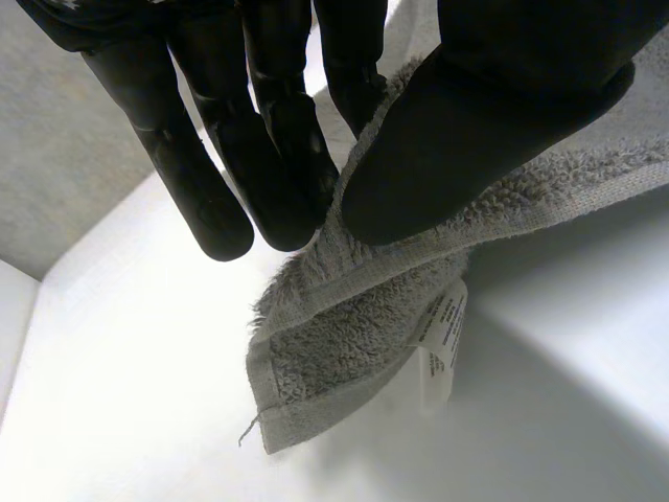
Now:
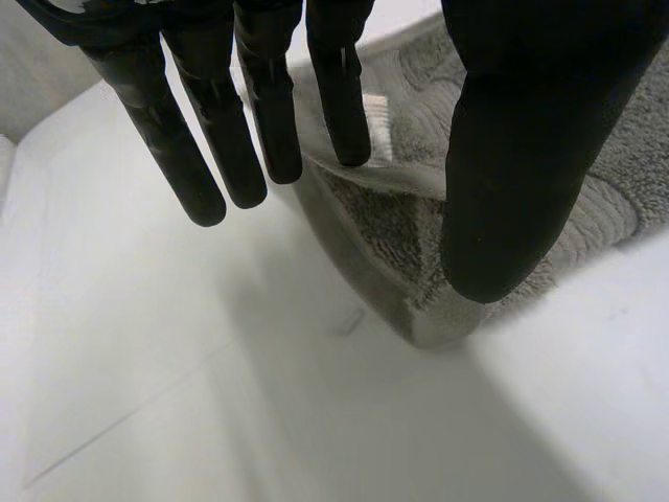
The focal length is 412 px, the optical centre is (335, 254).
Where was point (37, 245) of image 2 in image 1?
[44, 381]
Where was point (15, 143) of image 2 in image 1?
[39, 281]
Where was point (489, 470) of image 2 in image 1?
out of view
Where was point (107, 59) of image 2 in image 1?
on the gripper
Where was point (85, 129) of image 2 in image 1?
[93, 260]
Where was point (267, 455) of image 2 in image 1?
out of view
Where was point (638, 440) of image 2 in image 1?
out of view
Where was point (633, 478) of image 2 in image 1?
out of view
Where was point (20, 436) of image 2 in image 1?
out of view
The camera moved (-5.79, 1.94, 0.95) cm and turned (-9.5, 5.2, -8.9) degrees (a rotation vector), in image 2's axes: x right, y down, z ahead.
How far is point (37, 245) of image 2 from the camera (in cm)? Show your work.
Match in image 1: (44, 381)
Lens distortion: small
With the camera's turn undone = (44, 381) rotated by (9.5, -5.2, 8.9) degrees = (-18, 265)
Shift in x = -18 - 37 = -55 px
Pixels from centre = -18 - 335 = -353 px
Depth = (focal length * move right - pixels from centre * move ahead) / shift = (412 * (-5.79) - (-353) * 0.95) / (-55) = (-2385.48 - (-335.35)) / (-55) = -2050.13 / (-55) = 37.3 cm
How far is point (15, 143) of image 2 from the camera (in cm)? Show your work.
Match in image 1: (39, 281)
Lens distortion: small
With the camera's turn undone = (39, 281) rotated by (9.5, -5.2, 8.9) degrees = (-21, 159)
Shift in x = -21 - 15 = -36 px
Pixels from centre = -21 - 335 = -356 px
Depth = (focal length * move right - pixels from centre * move ahead) / shift = (412 * (-5.79) - (-356) * 0.95) / (-36) = (-2385.48 - (-338.2)) / (-36) = -2047.28 / (-36) = 56.9 cm
